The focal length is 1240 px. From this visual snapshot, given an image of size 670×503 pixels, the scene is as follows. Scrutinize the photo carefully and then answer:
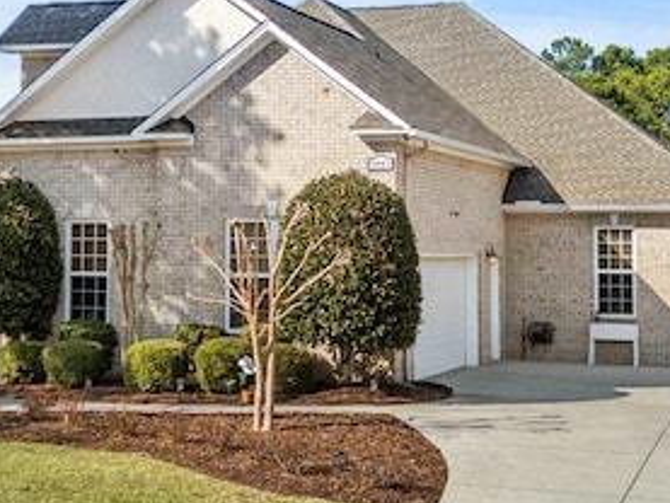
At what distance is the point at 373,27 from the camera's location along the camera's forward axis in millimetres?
29071

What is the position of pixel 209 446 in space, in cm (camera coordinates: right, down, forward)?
(-138, 213, 1373)

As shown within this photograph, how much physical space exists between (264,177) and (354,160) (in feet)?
5.07

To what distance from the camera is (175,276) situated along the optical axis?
66.7 feet

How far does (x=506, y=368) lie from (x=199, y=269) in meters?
5.96

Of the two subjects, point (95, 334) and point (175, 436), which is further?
point (95, 334)

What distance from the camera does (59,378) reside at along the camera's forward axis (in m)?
19.0

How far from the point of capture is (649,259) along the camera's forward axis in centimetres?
2342

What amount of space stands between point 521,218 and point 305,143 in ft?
21.1

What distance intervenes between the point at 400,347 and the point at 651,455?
4.85 metres

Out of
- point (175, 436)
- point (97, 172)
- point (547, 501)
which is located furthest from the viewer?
point (97, 172)

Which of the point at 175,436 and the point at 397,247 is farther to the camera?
the point at 397,247

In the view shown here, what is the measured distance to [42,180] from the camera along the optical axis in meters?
21.3

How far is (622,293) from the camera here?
23685mm

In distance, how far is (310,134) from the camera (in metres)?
19.4

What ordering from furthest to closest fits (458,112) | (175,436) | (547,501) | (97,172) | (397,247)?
1. (458,112)
2. (97,172)
3. (397,247)
4. (175,436)
5. (547,501)

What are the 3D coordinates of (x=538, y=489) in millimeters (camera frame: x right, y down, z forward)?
(1942, 2271, 11969)

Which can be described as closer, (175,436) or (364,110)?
(175,436)

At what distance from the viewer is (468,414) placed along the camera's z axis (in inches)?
639

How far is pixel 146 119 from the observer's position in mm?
20565

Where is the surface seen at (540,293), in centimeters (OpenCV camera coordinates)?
(399, 81, 2410)

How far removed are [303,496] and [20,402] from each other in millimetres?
7539

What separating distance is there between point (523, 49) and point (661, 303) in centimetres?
731
